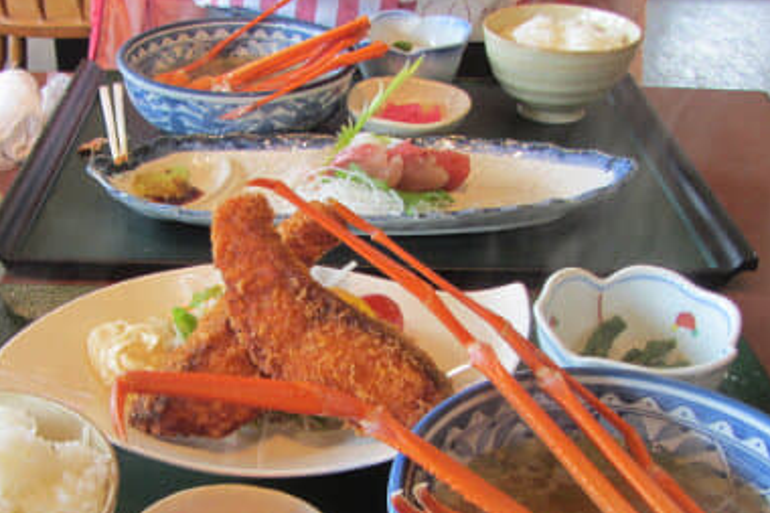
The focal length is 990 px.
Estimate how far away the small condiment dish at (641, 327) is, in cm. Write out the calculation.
Opposite edges: (533, 305), (741, 336)
Physical size ≈ 10.9 cm
Apparent size = sqrt((741 - 533)^2 + (336 - 305)^2) = 210 px
Depth = focal length * physical size / apparent size = 990 * 10.9 / 210 = 51.4 cm
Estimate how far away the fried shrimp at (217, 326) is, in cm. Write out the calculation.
Opposite edges: (267, 199), (157, 437)
Physical size ≈ 13.2 cm
Apparent size = sqrt((267 - 157)^2 + (437 - 199)^2) = 262 px
Depth = focal length * physical size / apparent size = 990 * 13.2 / 262 = 49.9 cm
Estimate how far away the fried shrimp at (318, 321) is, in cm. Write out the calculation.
Opposite edges: (226, 199), (412, 424)
Physical size ≈ 14.5 cm
Apparent size = sqrt((412 - 226)^2 + (424 - 199)^2) = 292 px
Depth = focal length * physical size / apparent size = 990 * 14.5 / 292 = 49.2 cm
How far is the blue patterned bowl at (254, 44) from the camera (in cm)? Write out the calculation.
Opposite edges: (120, 78), (352, 72)
Physical size ≈ 17.8 cm
Apparent size = sqrt((352 - 120)^2 + (78 - 72)^2) = 232 px
Depth = focal length * physical size / apparent size = 990 * 17.8 / 232 = 76.0 cm
